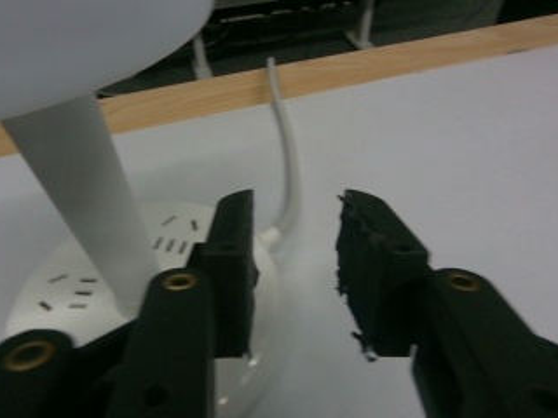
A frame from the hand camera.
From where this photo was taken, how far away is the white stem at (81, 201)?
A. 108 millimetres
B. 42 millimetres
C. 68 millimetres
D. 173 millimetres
A.
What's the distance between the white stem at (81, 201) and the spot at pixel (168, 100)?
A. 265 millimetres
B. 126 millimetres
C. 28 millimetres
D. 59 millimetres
A.
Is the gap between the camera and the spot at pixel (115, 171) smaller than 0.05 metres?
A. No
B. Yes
A.
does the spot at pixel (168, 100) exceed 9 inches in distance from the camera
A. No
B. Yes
B.
